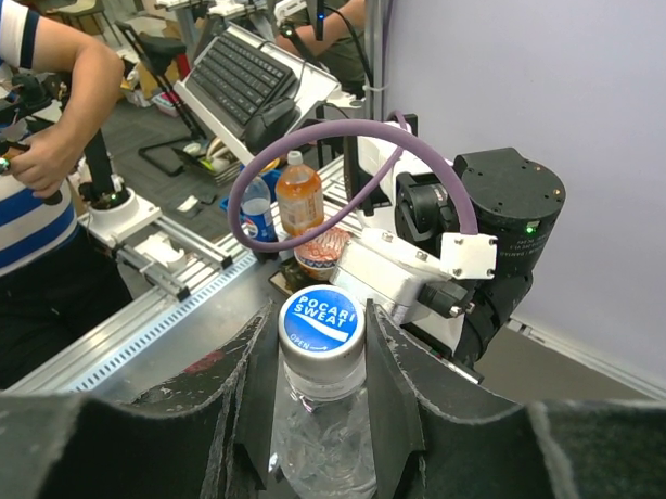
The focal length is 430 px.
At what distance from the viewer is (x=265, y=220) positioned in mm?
880

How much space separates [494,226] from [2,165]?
2.763ft

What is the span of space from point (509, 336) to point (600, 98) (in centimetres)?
42.6

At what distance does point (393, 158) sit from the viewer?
39.7 cm

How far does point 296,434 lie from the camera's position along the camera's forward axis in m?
0.18

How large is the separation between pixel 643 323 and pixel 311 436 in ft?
2.44

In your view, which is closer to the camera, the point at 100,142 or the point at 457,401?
the point at 457,401

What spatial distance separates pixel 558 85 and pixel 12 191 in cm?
96.4

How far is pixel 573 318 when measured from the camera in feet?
2.57

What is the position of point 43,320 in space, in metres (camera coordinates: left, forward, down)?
(0.663, 0.966, 0.163)

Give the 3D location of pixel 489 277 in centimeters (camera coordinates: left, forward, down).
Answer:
(-6.5, 17.5, 1.1)

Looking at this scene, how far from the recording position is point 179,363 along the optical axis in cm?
77.9

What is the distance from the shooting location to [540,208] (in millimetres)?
224

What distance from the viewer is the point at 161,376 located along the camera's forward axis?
760mm

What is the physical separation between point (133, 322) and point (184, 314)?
4.08 inches

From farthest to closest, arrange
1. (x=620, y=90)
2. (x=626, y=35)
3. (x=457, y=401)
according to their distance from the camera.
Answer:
(x=620, y=90) → (x=626, y=35) → (x=457, y=401)

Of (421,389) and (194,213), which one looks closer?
(421,389)

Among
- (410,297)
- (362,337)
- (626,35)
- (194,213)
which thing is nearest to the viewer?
(362,337)

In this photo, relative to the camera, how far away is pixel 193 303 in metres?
0.89

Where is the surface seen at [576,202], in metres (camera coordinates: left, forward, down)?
(-0.380, 0.657, -0.074)

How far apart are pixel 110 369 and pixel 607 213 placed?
88.5 cm

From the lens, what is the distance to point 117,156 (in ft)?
9.70

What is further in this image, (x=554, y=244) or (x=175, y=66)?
(x=175, y=66)
